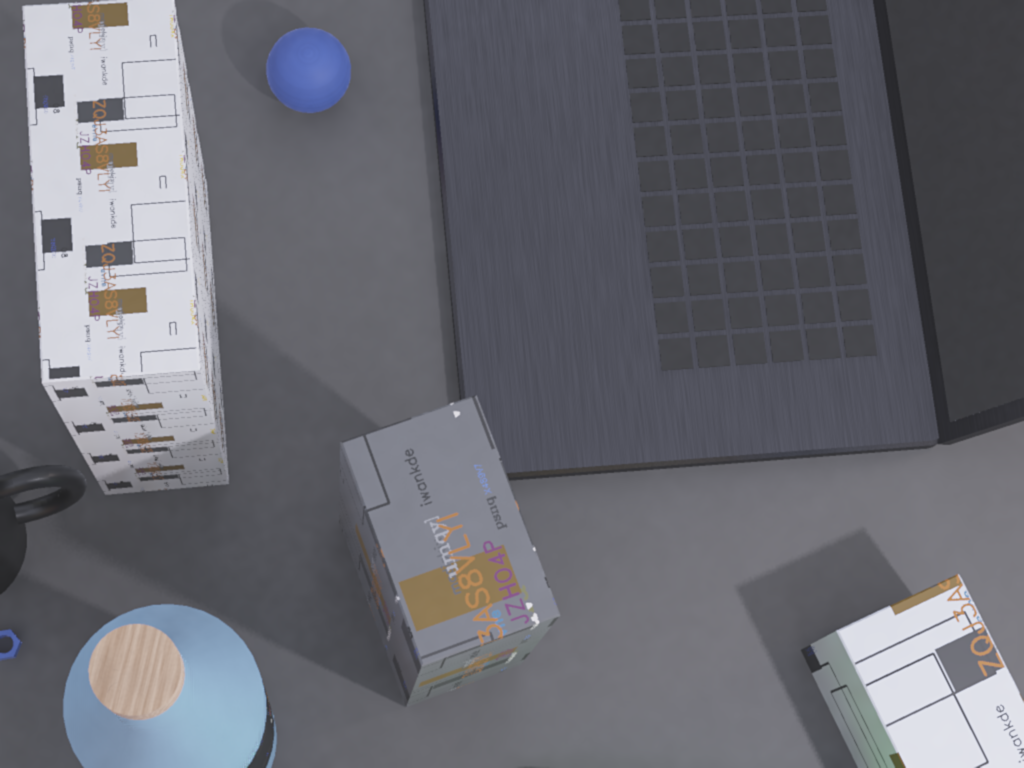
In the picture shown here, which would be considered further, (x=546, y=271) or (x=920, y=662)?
(x=546, y=271)

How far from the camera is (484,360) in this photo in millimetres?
988

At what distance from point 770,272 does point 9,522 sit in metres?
0.395

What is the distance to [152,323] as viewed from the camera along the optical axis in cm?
76.5

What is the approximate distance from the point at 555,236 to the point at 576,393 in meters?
0.083

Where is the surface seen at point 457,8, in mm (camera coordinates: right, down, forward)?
(-28, -196, 1034)

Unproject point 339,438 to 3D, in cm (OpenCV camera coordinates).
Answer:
(-8.6, 2.7, 98.4)

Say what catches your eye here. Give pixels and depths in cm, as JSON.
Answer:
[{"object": "ball", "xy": [308, 70], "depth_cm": 98.7}, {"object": "bottle", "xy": [168, 695], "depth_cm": 65.0}]

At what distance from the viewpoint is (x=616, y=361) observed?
3.260 feet

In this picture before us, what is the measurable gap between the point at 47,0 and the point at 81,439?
29.0cm

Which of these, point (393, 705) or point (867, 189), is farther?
point (867, 189)

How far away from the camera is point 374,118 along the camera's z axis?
3.372 ft

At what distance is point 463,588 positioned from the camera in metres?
0.792

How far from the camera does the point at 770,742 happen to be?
965 millimetres

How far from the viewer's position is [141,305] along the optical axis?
76.6 centimetres

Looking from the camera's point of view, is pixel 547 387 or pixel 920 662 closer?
pixel 920 662

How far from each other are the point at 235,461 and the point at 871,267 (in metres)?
0.338

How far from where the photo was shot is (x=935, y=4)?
1.016 meters
